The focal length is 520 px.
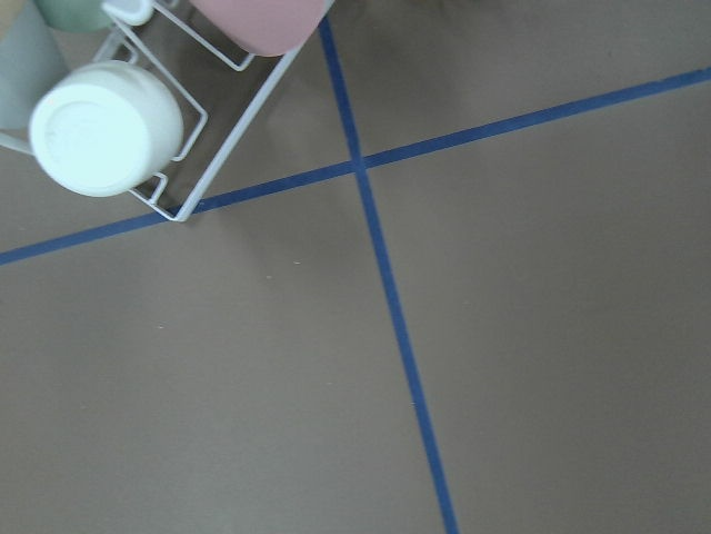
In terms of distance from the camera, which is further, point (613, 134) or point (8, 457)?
point (8, 457)

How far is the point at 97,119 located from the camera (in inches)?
10.58

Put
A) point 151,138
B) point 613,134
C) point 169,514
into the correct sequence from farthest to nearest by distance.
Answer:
point 169,514 → point 613,134 → point 151,138

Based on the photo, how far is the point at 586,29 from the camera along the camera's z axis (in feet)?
1.28

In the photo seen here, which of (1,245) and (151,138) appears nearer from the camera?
(151,138)

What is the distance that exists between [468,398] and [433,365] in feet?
0.12

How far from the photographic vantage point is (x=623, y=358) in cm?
39.1

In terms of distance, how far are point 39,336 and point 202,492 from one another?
0.19 meters

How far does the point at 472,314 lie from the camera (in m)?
0.40

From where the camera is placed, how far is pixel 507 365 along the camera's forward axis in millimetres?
399

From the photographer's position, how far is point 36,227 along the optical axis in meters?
0.43

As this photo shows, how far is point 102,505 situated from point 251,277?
0.23 meters

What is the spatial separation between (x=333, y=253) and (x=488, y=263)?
0.12 meters

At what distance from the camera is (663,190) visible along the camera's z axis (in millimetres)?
386

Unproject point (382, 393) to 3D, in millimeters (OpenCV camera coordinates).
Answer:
(21, 97, 408)

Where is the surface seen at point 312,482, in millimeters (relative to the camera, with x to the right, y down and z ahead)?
(-35, 170, 414)

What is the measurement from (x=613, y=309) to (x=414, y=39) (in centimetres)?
25.7

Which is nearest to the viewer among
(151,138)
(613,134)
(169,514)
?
(151,138)

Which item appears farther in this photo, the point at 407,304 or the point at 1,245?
the point at 1,245

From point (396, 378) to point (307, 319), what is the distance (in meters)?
0.08

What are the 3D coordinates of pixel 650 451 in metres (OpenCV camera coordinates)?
(0.223, 0.137, 0.390)

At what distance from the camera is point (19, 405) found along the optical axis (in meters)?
0.44

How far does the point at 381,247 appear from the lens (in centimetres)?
40.6
